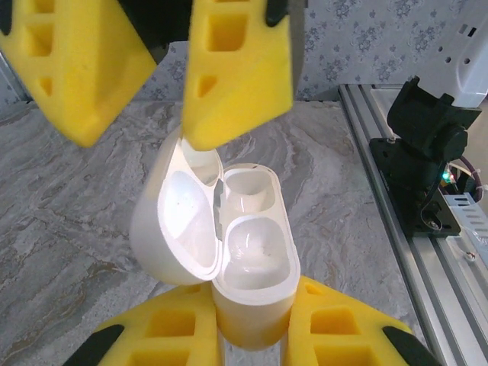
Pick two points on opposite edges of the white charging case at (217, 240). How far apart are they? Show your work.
Real size ≈ 3.9 cm
Edges: (136, 205), (299, 277)
Apparent size = √((299 - 136)² + (277 - 205)²) = 178 px
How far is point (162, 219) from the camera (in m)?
0.06
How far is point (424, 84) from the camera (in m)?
0.34
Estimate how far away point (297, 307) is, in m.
0.07
